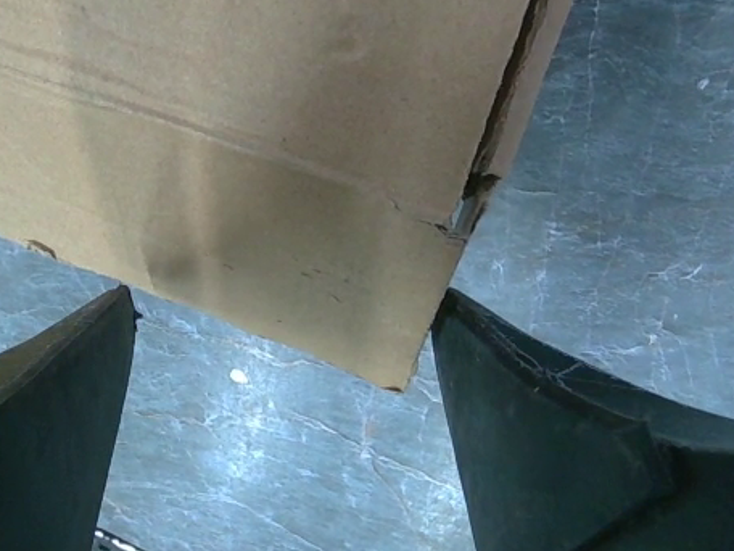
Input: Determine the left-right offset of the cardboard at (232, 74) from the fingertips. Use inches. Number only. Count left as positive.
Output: 0.3
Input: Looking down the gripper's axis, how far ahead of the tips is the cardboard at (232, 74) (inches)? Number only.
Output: 0.5
